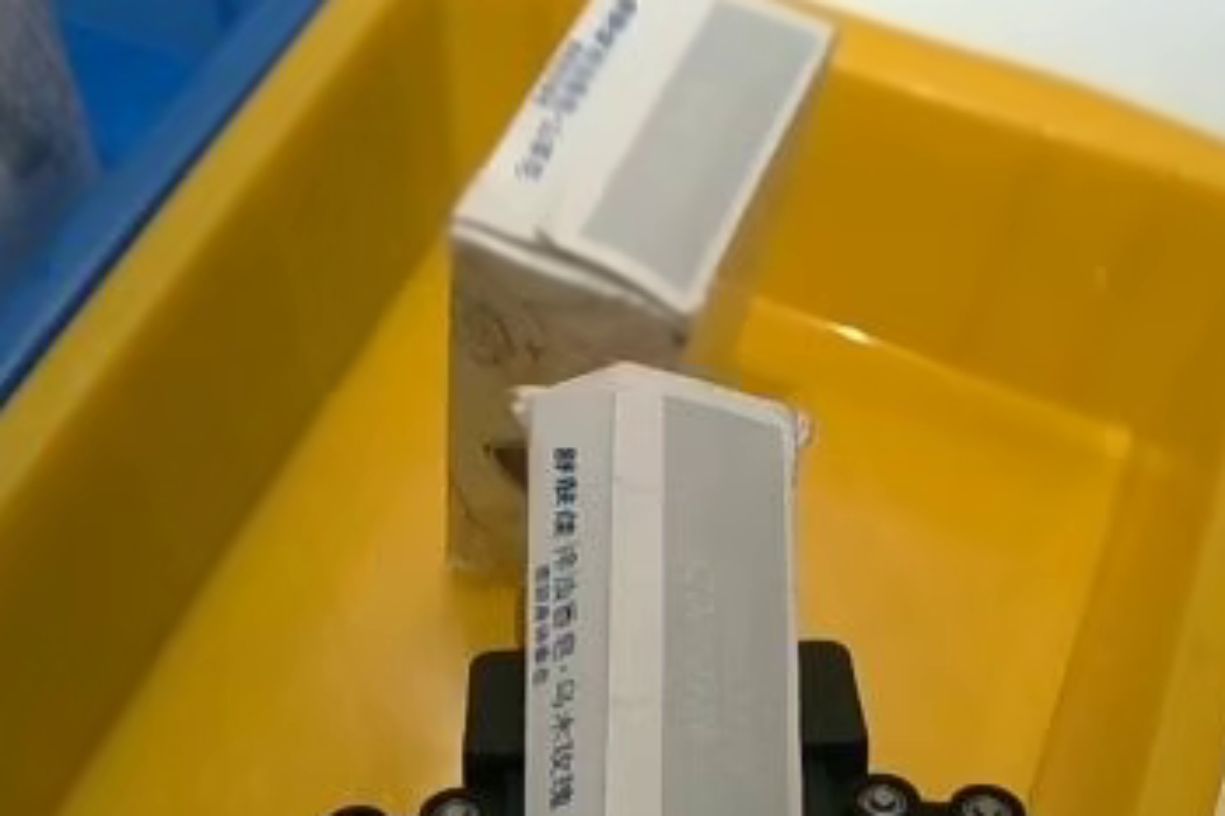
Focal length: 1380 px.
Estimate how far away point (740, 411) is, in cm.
16.3
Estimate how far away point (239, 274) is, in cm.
23.3
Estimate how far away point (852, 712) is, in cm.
16.1
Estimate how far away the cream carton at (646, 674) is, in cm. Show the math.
True span ~ 2.9 cm
Edge pixels: (530, 682), (795, 665)
Apparent span = sqrt((795 - 530)**2 + (682 - 665)**2) = 266 px
Depth = focal length * true span / apparent span = 1380 * 2.9 / 266 = 15.0 cm
